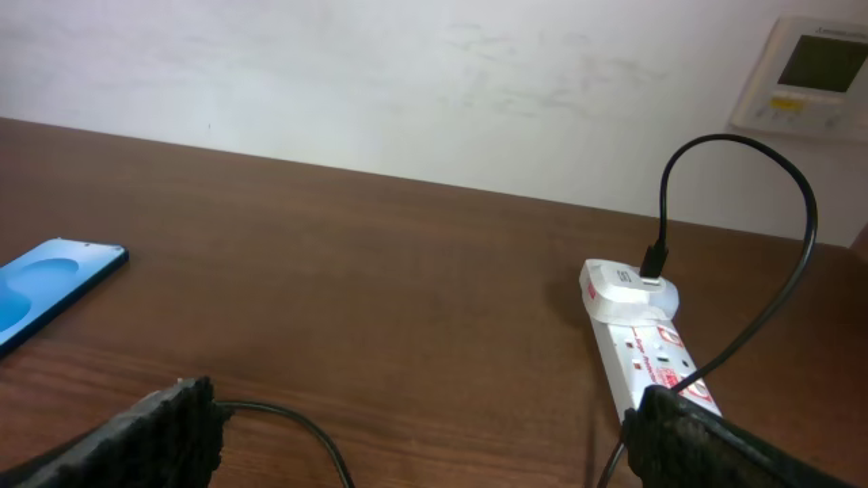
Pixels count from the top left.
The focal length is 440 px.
In 3D, how far are the fingertips from the white adapter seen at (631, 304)? (in centimeters) Answer: Around 29.7 cm, I'd say.
lateral offset of the phone from the gripper fingers? (in centimeters) Answer: 30.5 cm left, more or less.
How much more must the gripper move forward for its fingers to be level with the phone? (in centimeters) Answer: About 23.3 cm, forward only.
